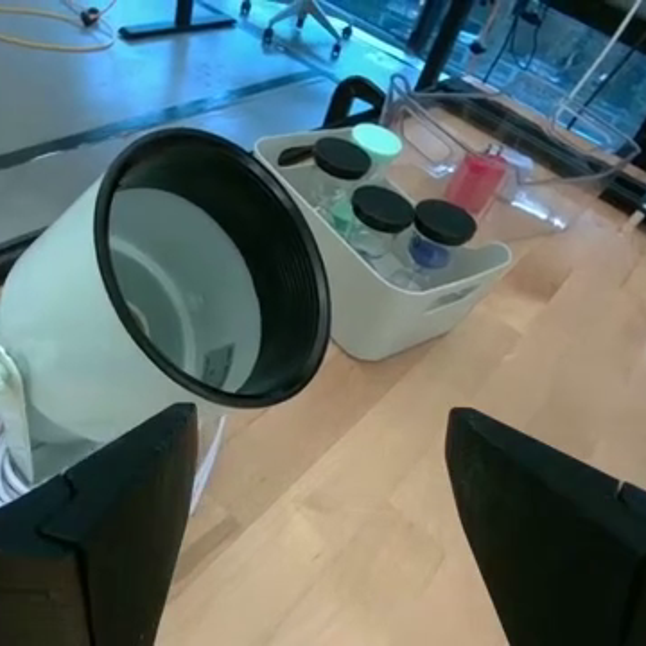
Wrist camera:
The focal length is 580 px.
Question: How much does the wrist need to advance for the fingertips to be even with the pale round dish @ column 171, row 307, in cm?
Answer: 19.4 cm

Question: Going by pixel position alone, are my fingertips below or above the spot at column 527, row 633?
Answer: above

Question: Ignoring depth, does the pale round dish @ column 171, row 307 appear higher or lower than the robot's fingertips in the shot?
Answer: higher

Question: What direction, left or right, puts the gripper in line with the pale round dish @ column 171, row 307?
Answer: left

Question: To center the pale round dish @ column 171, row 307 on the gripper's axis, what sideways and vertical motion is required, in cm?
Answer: left 6.0 cm and down 3.8 cm

